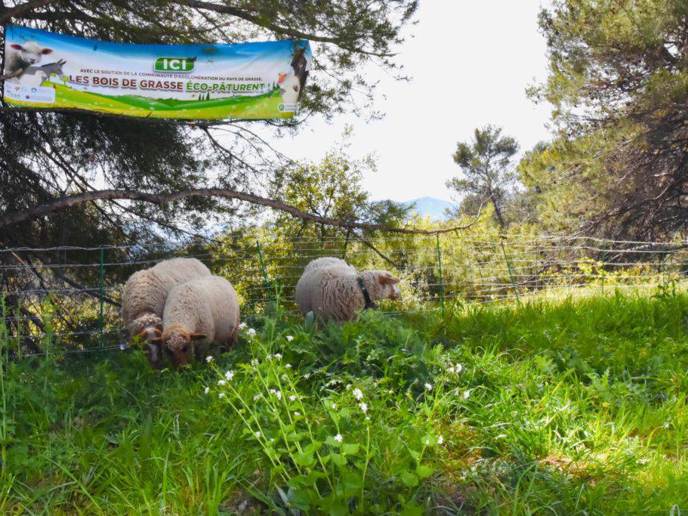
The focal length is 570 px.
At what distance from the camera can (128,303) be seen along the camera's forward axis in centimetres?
566

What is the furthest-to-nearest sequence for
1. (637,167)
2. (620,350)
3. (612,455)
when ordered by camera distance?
1. (637,167)
2. (620,350)
3. (612,455)

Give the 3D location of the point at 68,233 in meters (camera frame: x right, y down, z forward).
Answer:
(-3.96, -0.35, 8.21)

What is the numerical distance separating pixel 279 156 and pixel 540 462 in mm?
6900

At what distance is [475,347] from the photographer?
15.5ft

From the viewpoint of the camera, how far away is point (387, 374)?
3673mm

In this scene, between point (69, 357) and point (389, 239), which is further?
point (389, 239)

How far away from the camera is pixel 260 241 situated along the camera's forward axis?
9.14 metres

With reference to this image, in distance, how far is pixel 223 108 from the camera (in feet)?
26.1

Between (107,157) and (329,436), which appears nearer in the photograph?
(329,436)

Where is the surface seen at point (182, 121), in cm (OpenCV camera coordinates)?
(-244, -206, 862)

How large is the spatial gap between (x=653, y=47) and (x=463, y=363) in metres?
15.4

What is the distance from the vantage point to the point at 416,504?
97.2 inches

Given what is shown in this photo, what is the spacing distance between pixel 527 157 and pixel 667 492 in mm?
21574

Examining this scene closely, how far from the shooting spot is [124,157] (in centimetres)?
864

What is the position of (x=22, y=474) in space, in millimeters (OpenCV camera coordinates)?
(-1618, 1090, 2874)

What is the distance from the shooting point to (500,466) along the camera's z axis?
2.80 metres

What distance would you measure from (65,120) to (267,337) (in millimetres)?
6476

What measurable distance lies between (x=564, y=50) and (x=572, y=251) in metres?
6.13

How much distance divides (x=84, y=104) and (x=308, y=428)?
251 inches

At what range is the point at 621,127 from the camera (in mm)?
15717

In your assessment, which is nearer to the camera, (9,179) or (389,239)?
(9,179)

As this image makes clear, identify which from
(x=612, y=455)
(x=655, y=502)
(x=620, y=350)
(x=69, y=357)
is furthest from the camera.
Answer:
(x=69, y=357)
